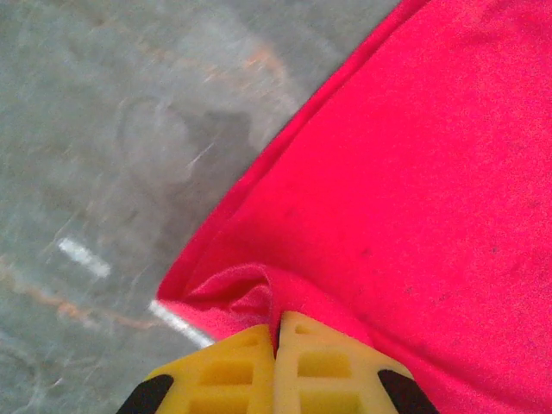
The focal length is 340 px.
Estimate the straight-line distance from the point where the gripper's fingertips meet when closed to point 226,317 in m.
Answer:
0.07

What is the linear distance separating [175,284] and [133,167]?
0.06 metres

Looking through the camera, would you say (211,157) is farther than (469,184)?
No

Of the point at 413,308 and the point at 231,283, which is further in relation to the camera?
the point at 413,308

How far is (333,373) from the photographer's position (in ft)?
0.23

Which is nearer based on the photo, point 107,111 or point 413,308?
point 107,111

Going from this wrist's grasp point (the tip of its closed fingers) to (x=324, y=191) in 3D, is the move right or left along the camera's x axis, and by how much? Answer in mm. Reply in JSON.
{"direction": "right", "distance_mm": 25}

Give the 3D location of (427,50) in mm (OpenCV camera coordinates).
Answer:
(74, -75, 161)

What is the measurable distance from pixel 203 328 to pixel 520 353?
18.8 centimetres

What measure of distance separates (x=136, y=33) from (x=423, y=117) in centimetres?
13.8

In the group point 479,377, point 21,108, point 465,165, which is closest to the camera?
point 21,108

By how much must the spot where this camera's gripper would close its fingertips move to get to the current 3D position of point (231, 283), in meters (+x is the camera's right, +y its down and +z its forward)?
(-0.020, 0.001, 0.066)

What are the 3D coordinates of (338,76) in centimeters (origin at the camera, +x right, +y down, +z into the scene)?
(3.1, -6.1, 15.8)

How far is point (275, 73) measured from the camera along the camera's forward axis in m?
0.15

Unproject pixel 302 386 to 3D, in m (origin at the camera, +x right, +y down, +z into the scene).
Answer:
(0.005, 0.032, 0.059)

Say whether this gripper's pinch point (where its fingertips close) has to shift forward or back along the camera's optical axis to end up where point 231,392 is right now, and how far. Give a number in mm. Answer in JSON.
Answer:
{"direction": "back", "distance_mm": 35}

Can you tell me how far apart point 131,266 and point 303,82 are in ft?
0.39

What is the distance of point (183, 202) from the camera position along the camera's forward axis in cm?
16.0

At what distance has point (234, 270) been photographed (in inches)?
6.16

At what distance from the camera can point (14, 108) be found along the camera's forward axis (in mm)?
142

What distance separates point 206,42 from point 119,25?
0.04 meters

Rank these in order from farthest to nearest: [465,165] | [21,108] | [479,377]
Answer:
[479,377] → [465,165] → [21,108]

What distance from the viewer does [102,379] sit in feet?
0.57

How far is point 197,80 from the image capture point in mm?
150

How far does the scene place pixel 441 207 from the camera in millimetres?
178

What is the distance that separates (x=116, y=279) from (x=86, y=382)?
2.30 inches

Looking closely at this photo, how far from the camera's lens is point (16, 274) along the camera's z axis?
0.511 ft
